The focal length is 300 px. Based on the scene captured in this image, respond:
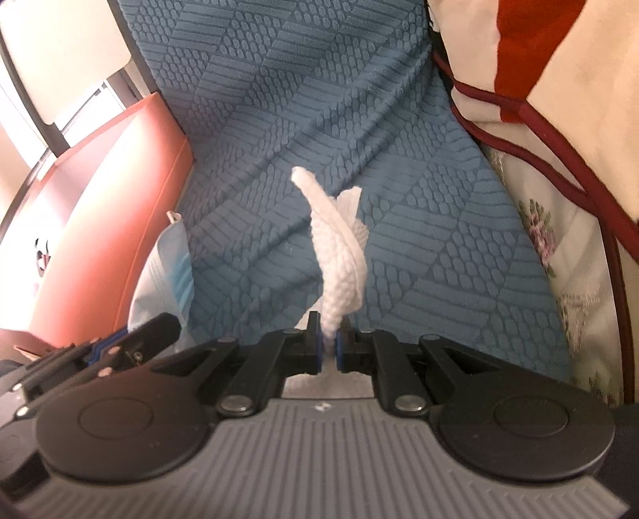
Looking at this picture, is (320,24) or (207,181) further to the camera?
(207,181)

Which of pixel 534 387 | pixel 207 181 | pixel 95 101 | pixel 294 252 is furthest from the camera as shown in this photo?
pixel 95 101

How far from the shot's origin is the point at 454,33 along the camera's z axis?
209mm

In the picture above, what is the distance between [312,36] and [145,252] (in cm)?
30.7

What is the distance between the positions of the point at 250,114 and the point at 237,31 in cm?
11.9

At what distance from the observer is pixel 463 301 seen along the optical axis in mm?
201

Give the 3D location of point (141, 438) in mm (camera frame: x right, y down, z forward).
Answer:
(-34, 36, 40)

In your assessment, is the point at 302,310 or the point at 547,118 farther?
the point at 302,310

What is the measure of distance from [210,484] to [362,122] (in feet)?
1.112

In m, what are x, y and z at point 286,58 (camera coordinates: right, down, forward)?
(-0.044, -0.225, 0.300)

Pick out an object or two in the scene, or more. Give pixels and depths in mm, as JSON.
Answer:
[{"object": "mask", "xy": [168, 272], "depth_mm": 173}, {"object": "white waffle cloth", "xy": [340, 248], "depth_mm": 116}]

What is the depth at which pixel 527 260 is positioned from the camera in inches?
7.81

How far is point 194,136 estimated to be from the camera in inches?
14.86

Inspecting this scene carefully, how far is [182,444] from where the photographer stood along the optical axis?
0.041 m

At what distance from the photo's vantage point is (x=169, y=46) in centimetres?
26.8

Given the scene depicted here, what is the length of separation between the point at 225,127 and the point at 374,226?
0.857 feet

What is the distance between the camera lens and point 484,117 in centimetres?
23.3

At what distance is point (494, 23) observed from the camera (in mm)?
153
